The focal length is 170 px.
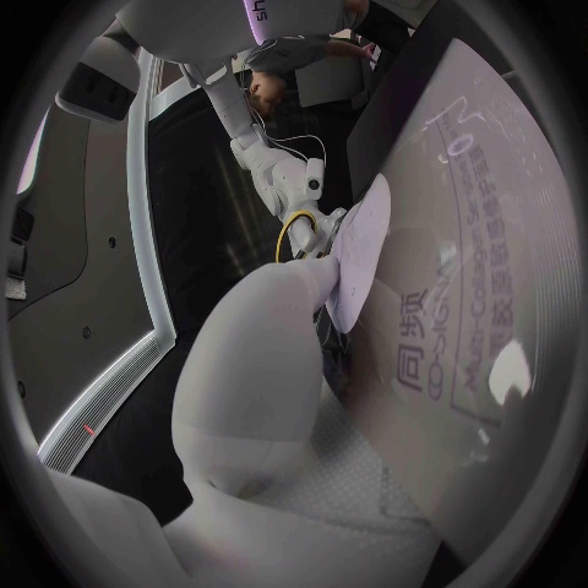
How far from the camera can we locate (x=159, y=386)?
2.921 feet

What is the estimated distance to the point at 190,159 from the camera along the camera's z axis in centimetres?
101.5

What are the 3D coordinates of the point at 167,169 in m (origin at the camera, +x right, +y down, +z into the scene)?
(-1.111, -0.865, 1.020)

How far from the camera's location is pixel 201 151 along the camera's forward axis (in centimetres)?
100.0

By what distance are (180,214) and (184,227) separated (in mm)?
93

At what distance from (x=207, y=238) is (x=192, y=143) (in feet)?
2.19

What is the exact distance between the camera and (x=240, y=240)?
1.18m

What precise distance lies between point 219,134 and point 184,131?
37.7cm

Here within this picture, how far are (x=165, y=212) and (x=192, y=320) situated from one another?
812 mm

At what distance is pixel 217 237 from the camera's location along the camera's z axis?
1.17 m

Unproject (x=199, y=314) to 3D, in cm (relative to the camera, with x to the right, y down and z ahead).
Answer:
(-86.6, 13.7, 132.9)

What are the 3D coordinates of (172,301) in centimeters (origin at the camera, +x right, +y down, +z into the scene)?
(-116.6, 5.3, 130.4)

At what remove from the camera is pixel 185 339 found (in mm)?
1393

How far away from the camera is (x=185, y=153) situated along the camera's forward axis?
100.2 centimetres

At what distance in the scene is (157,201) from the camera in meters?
1.08

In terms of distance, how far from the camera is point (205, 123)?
3.117ft
